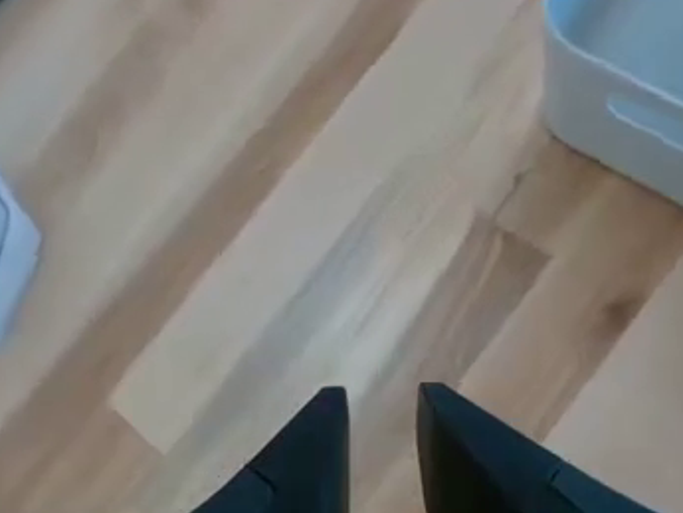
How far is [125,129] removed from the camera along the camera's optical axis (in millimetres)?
364

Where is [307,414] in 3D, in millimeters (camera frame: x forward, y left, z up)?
(91, 5, -23)

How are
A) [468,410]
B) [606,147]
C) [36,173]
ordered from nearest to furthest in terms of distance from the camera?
[468,410] → [606,147] → [36,173]

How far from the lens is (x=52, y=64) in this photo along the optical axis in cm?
38.5

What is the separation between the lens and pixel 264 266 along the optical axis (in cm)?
32.9

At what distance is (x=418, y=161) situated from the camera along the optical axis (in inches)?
13.01

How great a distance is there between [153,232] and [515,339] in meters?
0.195

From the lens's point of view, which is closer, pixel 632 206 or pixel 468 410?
pixel 468 410

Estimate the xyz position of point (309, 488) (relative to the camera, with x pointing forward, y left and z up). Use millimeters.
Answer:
(67, 3, -25)

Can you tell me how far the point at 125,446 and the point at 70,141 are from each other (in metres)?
0.177

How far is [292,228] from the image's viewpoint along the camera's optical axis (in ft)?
1.089

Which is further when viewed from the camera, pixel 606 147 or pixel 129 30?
pixel 129 30

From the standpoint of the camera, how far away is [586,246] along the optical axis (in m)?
0.306

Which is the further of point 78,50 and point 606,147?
point 78,50

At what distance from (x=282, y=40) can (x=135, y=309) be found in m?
0.168

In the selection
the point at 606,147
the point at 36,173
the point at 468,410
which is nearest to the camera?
the point at 468,410

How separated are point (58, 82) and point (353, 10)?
17.8cm

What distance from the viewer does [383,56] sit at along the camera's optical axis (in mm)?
350

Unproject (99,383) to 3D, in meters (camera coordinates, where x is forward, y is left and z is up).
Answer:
(0.329, 0.127, -0.067)

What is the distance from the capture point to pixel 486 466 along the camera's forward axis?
0.073 meters

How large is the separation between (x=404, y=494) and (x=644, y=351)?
0.126m

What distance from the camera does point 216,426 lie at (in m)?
0.312

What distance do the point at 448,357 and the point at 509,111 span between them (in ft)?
0.419
